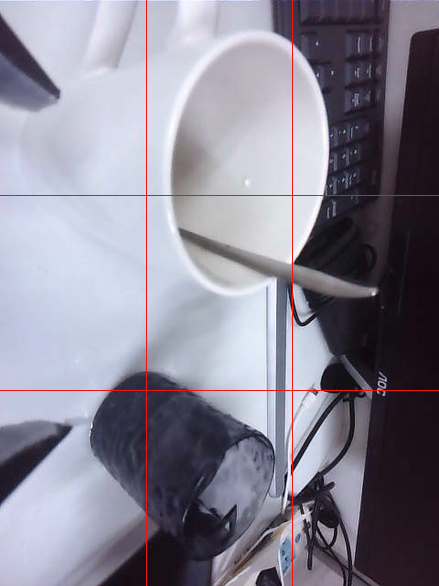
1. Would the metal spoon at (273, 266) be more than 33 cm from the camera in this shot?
No.
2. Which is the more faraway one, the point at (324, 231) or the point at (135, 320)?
point at (324, 231)
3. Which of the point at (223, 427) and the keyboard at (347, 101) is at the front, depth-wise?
point at (223, 427)
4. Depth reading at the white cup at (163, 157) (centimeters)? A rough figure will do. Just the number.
11
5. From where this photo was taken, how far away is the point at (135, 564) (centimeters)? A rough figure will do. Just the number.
27
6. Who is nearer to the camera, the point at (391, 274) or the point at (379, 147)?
point at (391, 274)
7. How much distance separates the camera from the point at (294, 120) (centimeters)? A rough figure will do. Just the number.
16
